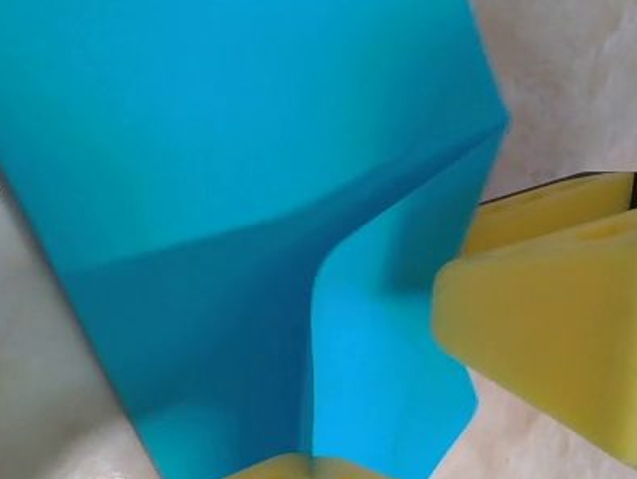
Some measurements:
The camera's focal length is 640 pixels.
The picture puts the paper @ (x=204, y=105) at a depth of 111 mm.
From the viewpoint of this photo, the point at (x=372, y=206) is 143 mm away.
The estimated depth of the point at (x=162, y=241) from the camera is 106 mm.
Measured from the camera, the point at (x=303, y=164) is 128 mm away.
